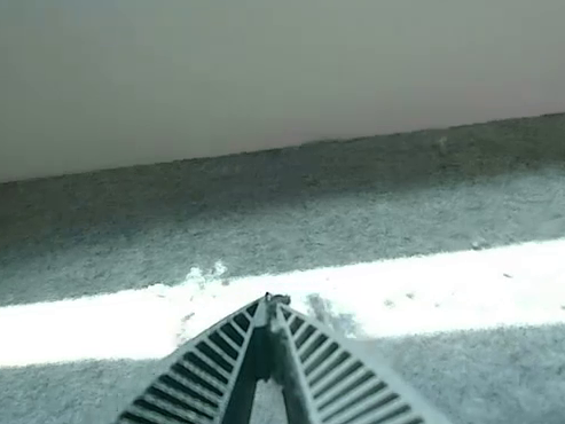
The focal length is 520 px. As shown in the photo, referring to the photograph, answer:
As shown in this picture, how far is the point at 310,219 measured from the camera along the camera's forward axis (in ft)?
1.228

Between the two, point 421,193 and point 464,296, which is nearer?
point 464,296

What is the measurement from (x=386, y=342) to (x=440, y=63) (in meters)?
0.267

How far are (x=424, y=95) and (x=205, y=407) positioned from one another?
40.7cm

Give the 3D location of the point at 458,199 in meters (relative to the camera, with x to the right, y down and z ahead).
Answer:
(0.127, -0.009, 0.369)

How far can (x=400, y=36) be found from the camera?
1.389 feet

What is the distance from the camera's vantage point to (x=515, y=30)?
1.379ft

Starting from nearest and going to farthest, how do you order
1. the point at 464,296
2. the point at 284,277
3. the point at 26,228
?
the point at 464,296 → the point at 284,277 → the point at 26,228

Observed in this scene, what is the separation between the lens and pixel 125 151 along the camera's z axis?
479 mm

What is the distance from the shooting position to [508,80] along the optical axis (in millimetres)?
444

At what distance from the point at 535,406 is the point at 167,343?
0.190 m

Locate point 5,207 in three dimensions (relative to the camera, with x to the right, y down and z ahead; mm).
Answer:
(-237, -3, 453)

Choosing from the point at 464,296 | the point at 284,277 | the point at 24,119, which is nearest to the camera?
the point at 464,296

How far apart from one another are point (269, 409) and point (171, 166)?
0.282 metres

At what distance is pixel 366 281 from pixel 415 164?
147 millimetres

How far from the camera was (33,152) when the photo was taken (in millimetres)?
480

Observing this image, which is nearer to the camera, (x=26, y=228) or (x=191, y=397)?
(x=191, y=397)

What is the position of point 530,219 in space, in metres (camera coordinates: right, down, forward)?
(0.164, 0.005, 0.338)

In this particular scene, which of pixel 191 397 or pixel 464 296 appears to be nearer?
pixel 191 397

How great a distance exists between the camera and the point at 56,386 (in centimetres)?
27.7

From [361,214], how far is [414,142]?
0.387ft

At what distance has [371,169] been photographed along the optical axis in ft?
1.387

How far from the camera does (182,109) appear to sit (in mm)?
458
